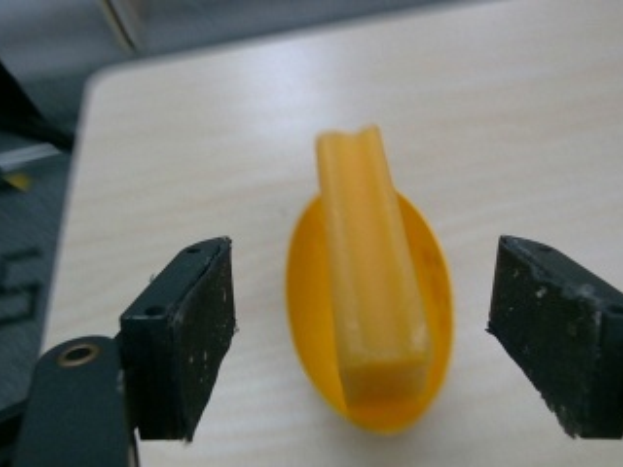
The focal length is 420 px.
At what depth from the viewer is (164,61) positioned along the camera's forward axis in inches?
15.47

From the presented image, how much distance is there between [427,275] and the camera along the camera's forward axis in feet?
0.69

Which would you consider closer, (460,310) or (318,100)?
(460,310)

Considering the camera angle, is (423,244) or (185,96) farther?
(185,96)

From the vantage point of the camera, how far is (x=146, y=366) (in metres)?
0.07

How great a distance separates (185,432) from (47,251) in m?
1.10

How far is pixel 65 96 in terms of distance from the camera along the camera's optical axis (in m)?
1.30

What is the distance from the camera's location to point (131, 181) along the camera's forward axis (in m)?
0.31

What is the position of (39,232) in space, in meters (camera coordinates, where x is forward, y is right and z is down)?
(1.034, -0.649, -0.002)

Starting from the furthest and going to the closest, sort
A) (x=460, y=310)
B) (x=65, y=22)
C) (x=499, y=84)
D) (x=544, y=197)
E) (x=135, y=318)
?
(x=65, y=22) > (x=499, y=84) > (x=544, y=197) > (x=460, y=310) > (x=135, y=318)

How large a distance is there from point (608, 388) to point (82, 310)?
269 millimetres

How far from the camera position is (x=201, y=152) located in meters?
0.32

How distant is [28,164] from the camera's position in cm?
113.3

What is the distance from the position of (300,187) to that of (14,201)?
3.592 ft

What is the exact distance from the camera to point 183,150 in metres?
0.33

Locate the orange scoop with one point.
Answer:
(368, 292)

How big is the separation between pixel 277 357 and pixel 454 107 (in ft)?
0.76

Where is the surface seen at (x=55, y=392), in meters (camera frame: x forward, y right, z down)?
(0.059, -0.035, 0.022)
